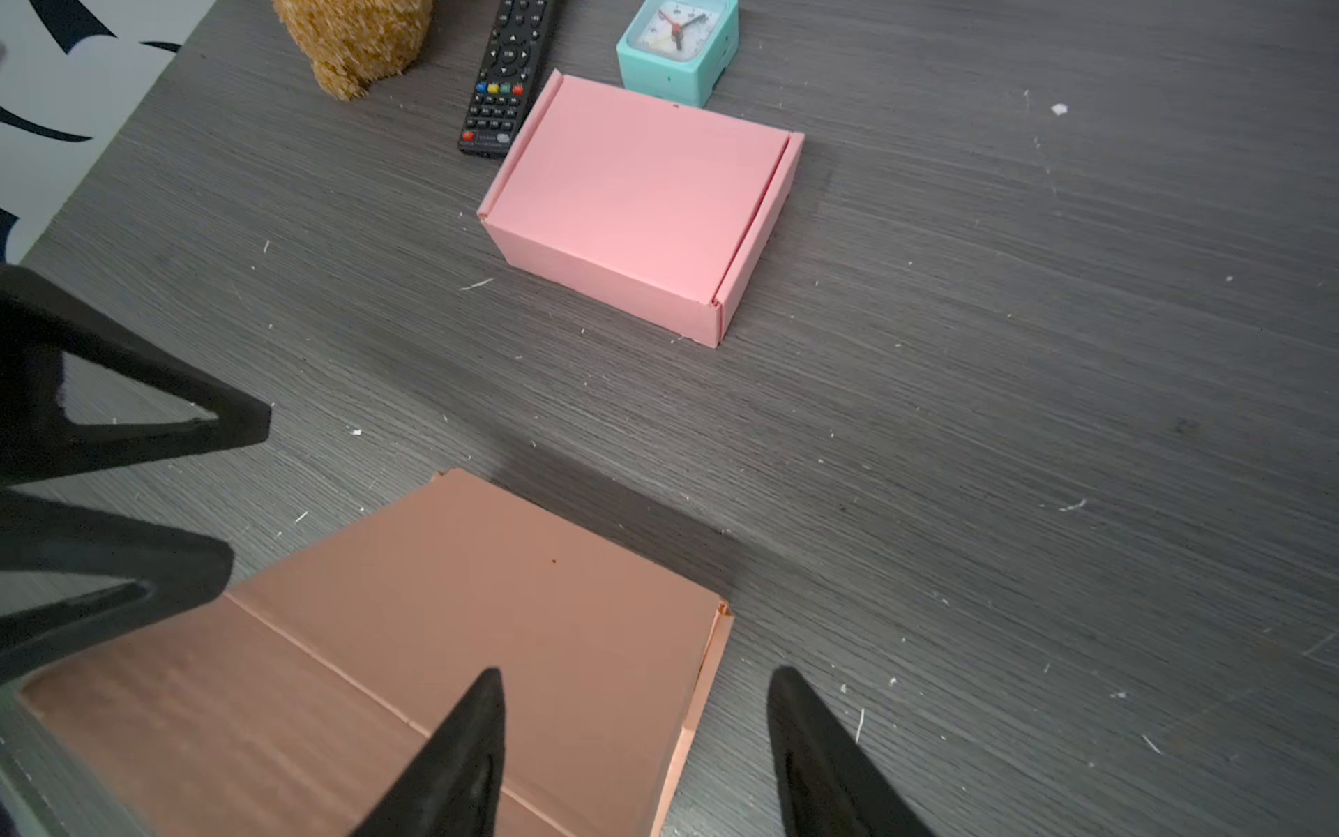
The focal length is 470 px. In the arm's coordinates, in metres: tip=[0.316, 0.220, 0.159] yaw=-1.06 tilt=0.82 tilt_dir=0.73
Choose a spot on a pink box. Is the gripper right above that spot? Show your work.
Pink box: at (634, 199)
Spot straight below the gripper: (683, 648)
Error right in the image ≈ -0.021 m
Error up in the image ≈ 0.206 m
Image right, in the arm's axes = (cos(yaw), sin(yaw)) = (cos(-1.06), sin(-1.06)) = (0.489, -0.872)
Image up, in the arm's axes = (-sin(yaw), cos(yaw)) = (0.872, 0.489)
Move = error right × image right + error up × image up = -0.021 × (0.489, -0.872) + 0.206 × (0.872, 0.489) = (0.169, 0.119) m
Goal = tip + move = (0.316, 0.220) + (0.169, 0.119) = (0.485, 0.339) m
Distance to move = √(0.169² + 0.119²) = 0.207 m
Lined up (within 0.02 m)? 0.207 ≥ 0.02, so no
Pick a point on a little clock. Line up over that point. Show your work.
Little clock: at (681, 39)
Spot straight below the gripper: (683, 648)
Error right in the image ≈ 0.007 m
Error up in the image ≈ 0.324 m
Image right, in the arm's axes = (cos(yaw), sin(yaw)) = (cos(-1.06), sin(-1.06)) = (0.489, -0.872)
Image up, in the arm's axes = (-sin(yaw), cos(yaw)) = (0.872, 0.489)
Move = error right × image right + error up × image up = 0.007 × (0.489, -0.872) + 0.324 × (0.872, 0.489) = (0.286, 0.152) m
Goal = tip + move = (0.316, 0.220) + (0.286, 0.152) = (0.602, 0.372) m
Distance to move = √(0.286² + 0.152²) = 0.324 m
Already lined up (within 0.02 m)? 0.324 ≥ 0.02, so no
